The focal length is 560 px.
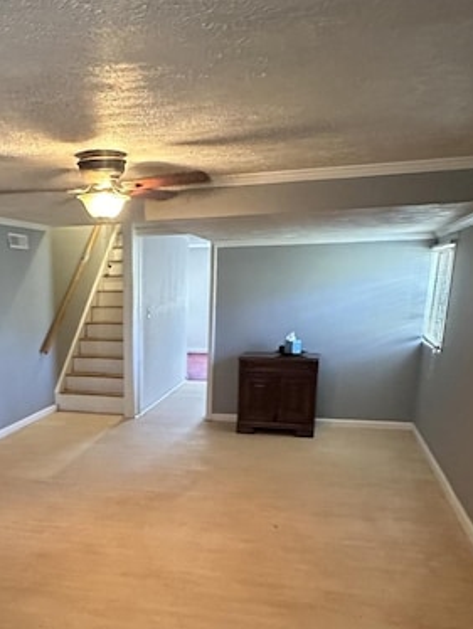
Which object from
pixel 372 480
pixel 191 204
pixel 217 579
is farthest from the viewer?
pixel 372 480

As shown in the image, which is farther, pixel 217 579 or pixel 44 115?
pixel 217 579

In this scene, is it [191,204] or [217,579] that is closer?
[217,579]

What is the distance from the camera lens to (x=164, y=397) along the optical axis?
22.5 ft

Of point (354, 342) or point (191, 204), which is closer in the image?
point (191, 204)

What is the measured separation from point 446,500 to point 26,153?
3441 millimetres

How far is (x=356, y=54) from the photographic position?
1.75 meters

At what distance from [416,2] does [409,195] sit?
2.09 metres

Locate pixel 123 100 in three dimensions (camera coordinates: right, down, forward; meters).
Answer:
(-0.40, -0.67, 2.03)

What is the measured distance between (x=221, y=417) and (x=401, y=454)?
1.83 meters

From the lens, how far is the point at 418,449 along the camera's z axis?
520 cm

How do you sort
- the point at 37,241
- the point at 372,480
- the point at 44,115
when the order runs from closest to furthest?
the point at 44,115, the point at 372,480, the point at 37,241

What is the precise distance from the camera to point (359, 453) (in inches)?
199

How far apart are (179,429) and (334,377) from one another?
1.70 m

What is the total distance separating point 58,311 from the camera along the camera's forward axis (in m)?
6.28

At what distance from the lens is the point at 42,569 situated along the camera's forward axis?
8.72ft

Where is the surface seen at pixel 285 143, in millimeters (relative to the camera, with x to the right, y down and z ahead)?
(180, -699, 2790)

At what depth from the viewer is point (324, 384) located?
604 cm

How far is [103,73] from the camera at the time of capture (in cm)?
177

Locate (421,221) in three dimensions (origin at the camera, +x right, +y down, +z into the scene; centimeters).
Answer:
(129, -59, 464)

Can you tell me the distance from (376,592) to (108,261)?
5541 millimetres

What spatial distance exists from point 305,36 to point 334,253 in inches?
175

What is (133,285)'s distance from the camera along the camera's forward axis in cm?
588
